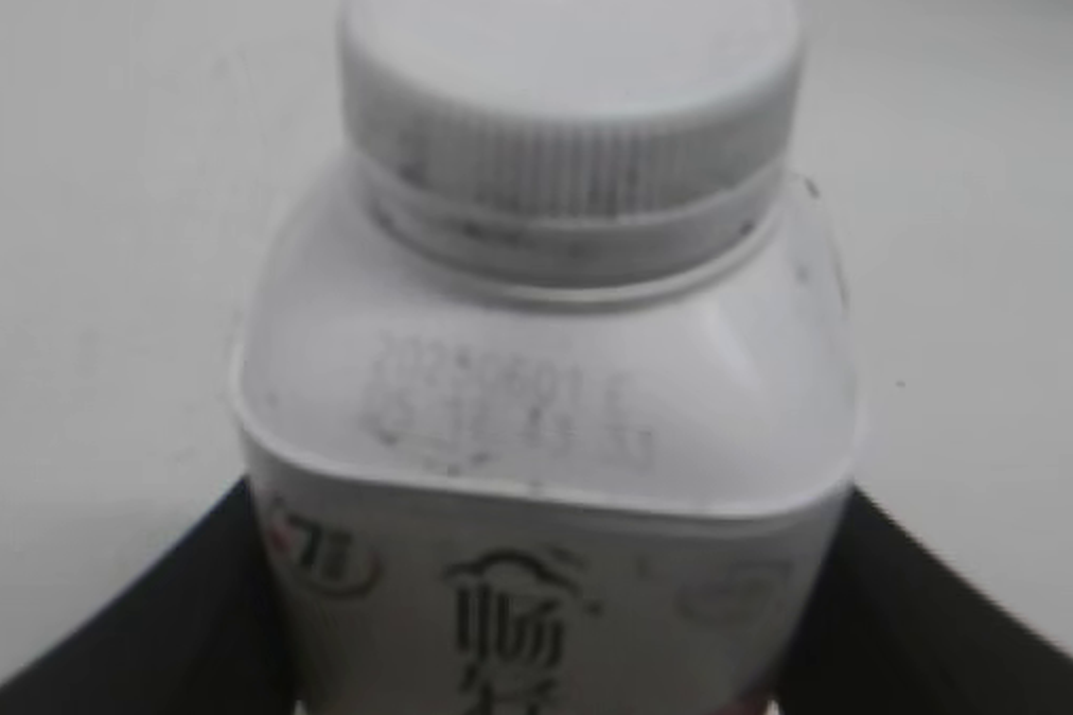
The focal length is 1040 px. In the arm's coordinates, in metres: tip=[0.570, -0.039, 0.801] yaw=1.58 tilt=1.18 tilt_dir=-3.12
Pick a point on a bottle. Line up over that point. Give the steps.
Bottle: at (550, 469)
Where the gripper would land: (539, 532)
Offset right in the image ≈ 0.002 m
Offset up in the image ≈ -0.020 m (measured in the arm's xy plane; from this camera angle, the point appears above the landing spot)
Image right, in the arm's axes = (cos(yaw), sin(yaw)) = (cos(1.58), sin(1.58)) = (-0.009, 1.000)
Image up, in the arm's axes = (-sin(yaw), cos(yaw)) = (-1.000, -0.009)
Move = offset right * image right + offset up * image up = 0.002 * (-0.009, 1.000) + (-0.020) * (-1.000, -0.009) = (0.020, 0.002) m
New position = tip + move = (0.570, -0.039) + (0.020, 0.002) = (0.590, -0.037) m
Distance to move = sqrt(0.020^2 + 0.002^2) = 0.02010 m
Lined up before the move (within 0.02 m)? 0.02010 >= 0.02, so no
